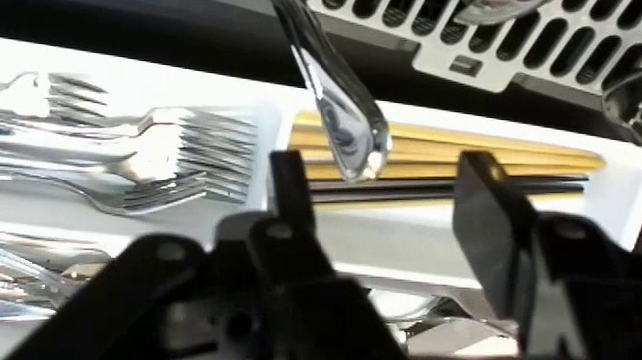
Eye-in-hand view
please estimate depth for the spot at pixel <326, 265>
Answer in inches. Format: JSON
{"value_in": 4.6}
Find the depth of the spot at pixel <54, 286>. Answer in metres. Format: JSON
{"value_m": 0.420}
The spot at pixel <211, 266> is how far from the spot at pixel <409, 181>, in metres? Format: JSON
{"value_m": 0.330}
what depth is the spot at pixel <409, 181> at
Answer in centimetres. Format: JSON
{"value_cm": 44.6}
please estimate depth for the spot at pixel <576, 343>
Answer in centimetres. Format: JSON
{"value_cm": 9.9}
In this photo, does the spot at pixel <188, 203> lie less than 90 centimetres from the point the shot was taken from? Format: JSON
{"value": true}
